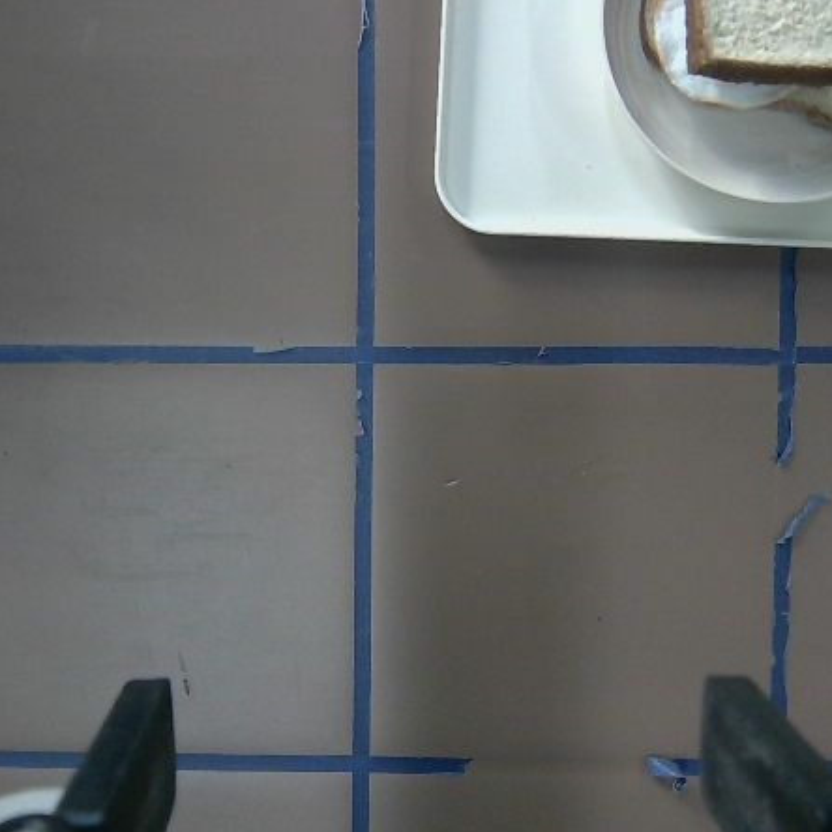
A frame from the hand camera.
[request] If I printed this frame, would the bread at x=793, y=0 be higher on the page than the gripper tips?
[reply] Yes.
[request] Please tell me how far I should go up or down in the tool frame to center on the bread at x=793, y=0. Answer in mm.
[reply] The up/down offset of the bread at x=793, y=0 from the tool axis, in the gripper's own frame, is 213 millimetres up.
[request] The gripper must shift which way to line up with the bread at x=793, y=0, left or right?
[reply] Relative to the end effector, the bread at x=793, y=0 falls on the right.
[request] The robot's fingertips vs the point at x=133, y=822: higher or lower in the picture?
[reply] The robot's fingertips are higher in the picture.
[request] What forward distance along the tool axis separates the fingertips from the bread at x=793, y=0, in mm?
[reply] The remaining forward travel before the fingers are even with the bread at x=793, y=0 is 280 millimetres.
